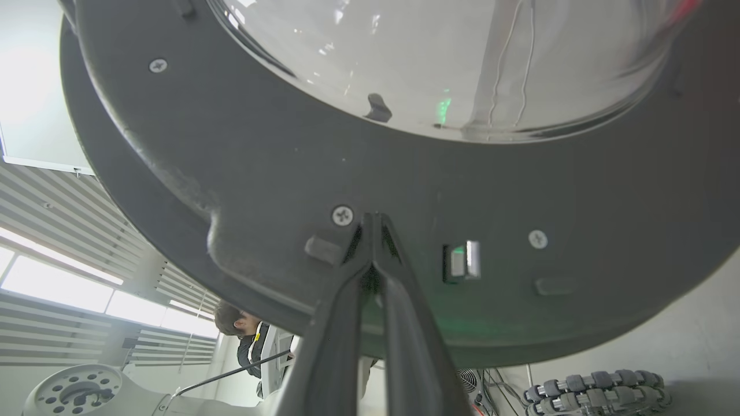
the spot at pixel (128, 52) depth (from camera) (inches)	5.0
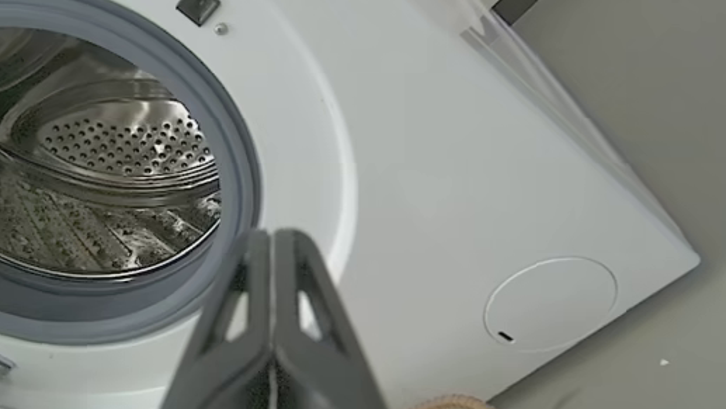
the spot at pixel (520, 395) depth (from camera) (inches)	28.5
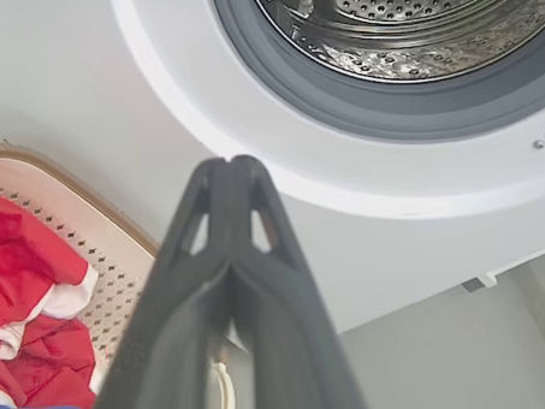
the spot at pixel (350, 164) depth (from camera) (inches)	22.5
